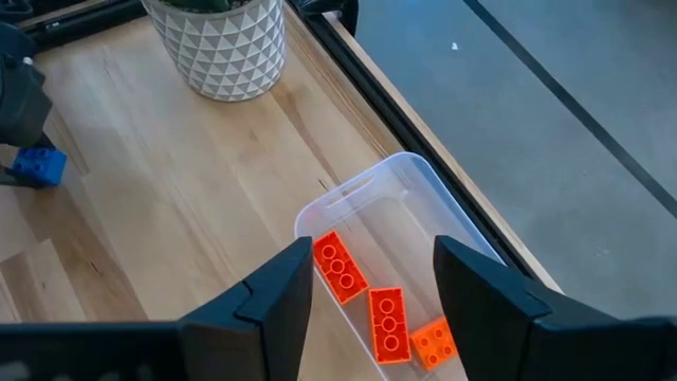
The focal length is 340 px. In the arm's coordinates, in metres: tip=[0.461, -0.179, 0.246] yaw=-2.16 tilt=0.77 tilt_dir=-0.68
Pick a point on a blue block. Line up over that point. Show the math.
Blue block: at (38, 167)
Where the gripper would land: (330, 310)
Offset right in the picture ≈ -0.277 m
Offset up in the picture ≈ 0.117 m
Picture right, in the arm's axes = (cos(yaw), sin(yaw)) = (cos(-2.16), sin(-2.16)) = (-0.556, -0.831)
Picture up, in the arm's axes = (-sin(yaw), cos(yaw)) = (0.831, -0.556)
Move = offset right · picture right + offset up · picture up = -0.277 · (-0.556, -0.831) + 0.117 · (0.831, -0.556) = (0.251, 0.165) m
Target = tip + move = (0.461, -0.179) + (0.251, 0.165) = (0.712, -0.014) m
Length of the move = √(0.251² + 0.165²) = 0.300 m
Already lined up (within 0.02 m)? 0.300 ≥ 0.02, so no
